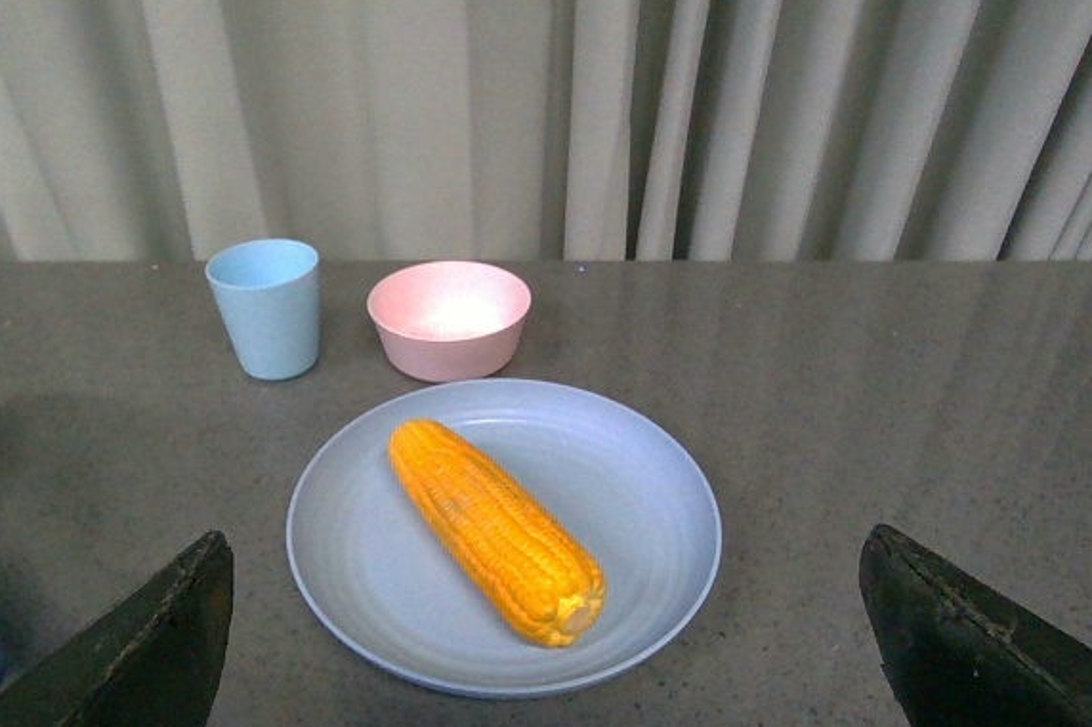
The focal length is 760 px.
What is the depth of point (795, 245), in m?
0.732
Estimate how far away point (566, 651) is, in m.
0.353
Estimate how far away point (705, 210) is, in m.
0.707
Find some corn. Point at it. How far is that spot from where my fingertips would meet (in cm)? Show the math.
Where the fingertips would meet: at (541, 549), depth ≈ 10.0 cm
Corn: at (495, 527), depth ≈ 36.5 cm
Forward = object depth - fingertip depth = 36.5 - 10.0 = 26.5 cm
Right of the fingertips ≈ -0.1 cm
Down from the fingertips ≈ 4.9 cm
Total distance = sqrt(forward^2 + right^2 + down^2) = sqrt(26.5^2 + (-0.1)^2 + 4.9^2) = 26.9 cm
